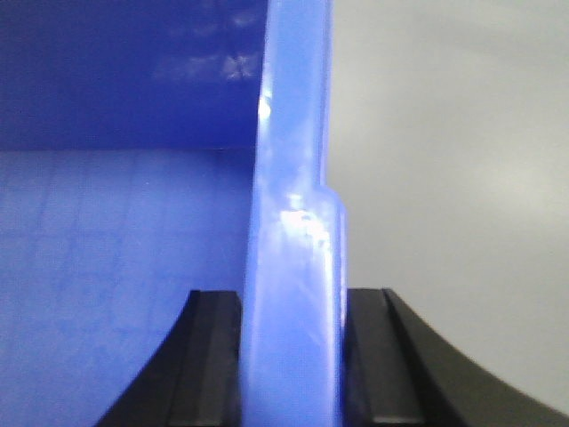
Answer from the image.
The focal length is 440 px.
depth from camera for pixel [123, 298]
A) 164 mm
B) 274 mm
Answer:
B
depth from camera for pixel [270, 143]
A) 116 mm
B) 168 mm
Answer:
A
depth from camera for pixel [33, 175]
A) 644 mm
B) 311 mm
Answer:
B
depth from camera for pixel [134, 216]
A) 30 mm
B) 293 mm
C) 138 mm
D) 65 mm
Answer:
B
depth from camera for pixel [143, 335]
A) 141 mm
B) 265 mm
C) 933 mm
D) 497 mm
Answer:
B
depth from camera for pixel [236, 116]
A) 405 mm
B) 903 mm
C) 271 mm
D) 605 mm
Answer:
C
